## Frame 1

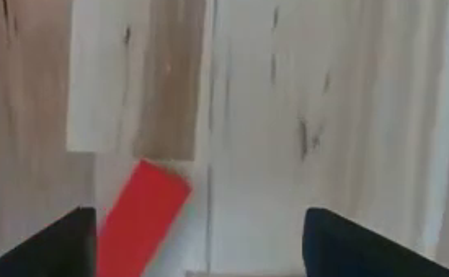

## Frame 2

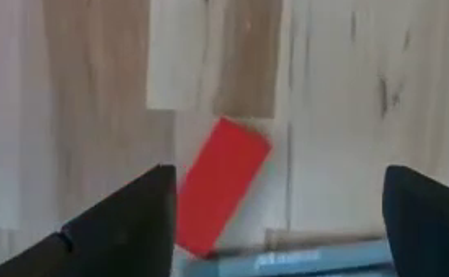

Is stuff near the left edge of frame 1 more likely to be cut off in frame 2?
no
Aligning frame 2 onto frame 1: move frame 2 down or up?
down
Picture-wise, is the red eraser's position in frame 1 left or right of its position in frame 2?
left
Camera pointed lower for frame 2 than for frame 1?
yes
